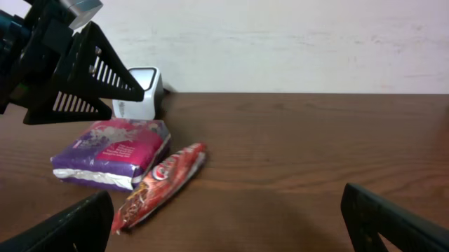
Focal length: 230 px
The scene depth at the purple-pink pack is 31 cm.
The forward offset of the red wrapper from the gripper's fingertips along the gripper's pointing direction is 16 cm.
The side of the gripper that the purple-pink pack is on is the left.
